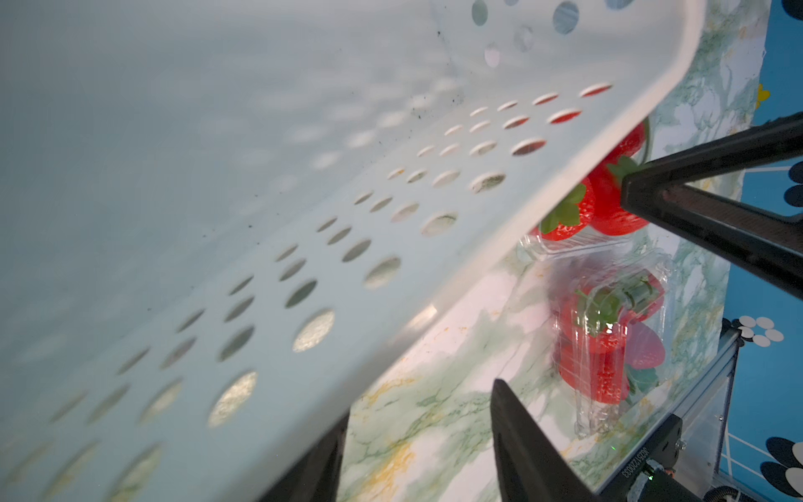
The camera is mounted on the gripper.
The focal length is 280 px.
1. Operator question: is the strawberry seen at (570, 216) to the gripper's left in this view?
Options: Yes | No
No
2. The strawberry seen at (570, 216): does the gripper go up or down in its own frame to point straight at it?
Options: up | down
up
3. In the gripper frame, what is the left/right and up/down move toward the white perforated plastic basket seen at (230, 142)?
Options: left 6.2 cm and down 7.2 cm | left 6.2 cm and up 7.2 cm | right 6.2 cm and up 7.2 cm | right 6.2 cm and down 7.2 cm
left 6.2 cm and up 7.2 cm
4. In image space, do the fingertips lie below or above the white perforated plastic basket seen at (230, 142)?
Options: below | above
below
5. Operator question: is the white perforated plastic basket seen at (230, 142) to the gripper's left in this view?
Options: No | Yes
Yes
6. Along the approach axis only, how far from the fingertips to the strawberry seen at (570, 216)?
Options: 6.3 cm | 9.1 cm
6.3 cm
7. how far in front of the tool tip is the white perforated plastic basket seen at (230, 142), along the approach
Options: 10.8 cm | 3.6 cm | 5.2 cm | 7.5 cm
3.6 cm
